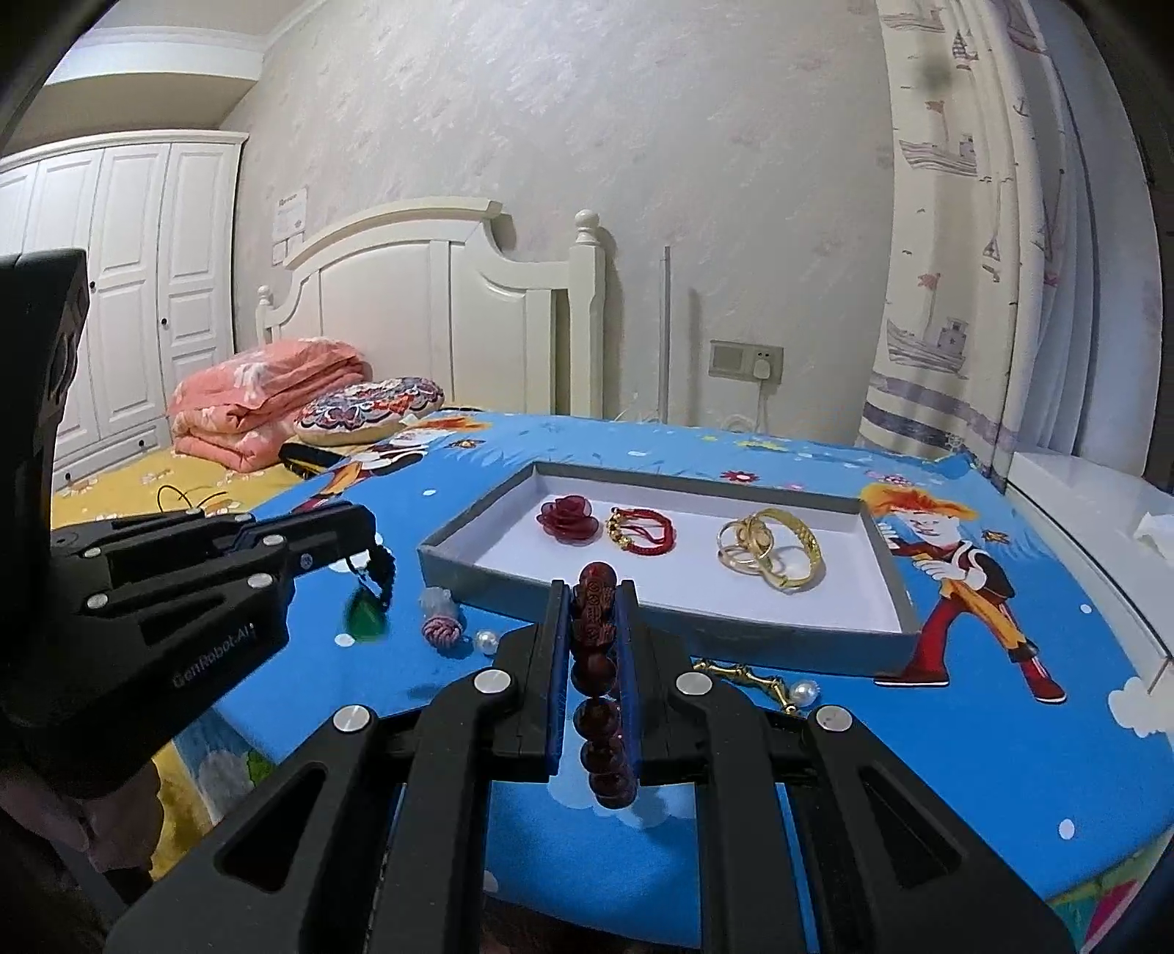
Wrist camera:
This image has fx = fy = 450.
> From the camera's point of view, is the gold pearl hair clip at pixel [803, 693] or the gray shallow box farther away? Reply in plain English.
the gray shallow box
